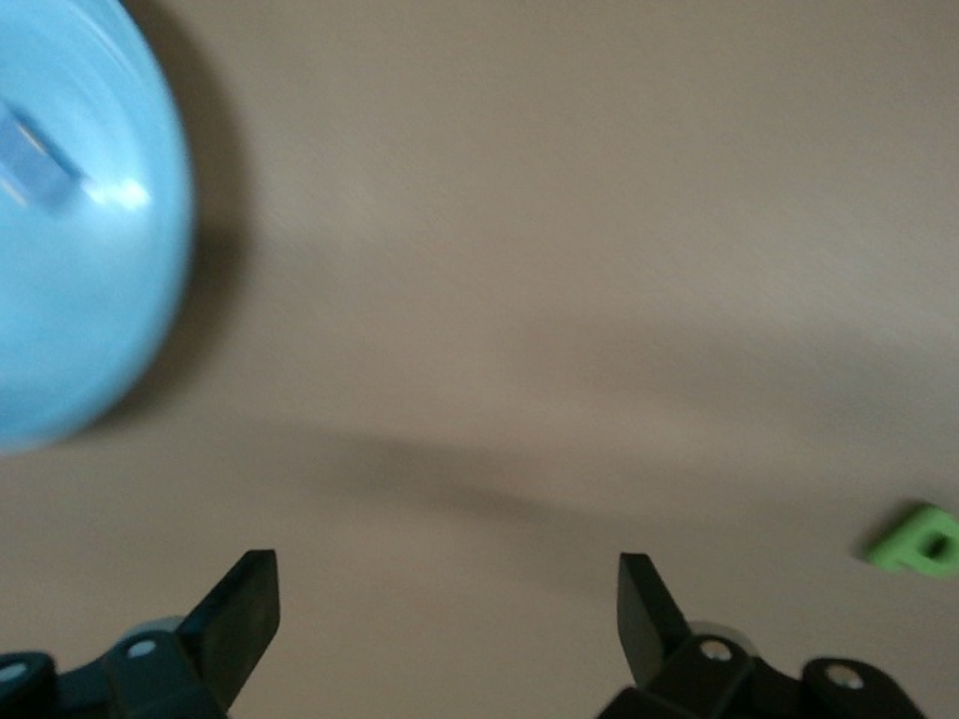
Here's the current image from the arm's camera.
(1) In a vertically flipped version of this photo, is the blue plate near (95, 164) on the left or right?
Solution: Left.
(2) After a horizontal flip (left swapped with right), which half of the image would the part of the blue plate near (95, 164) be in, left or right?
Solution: Right.
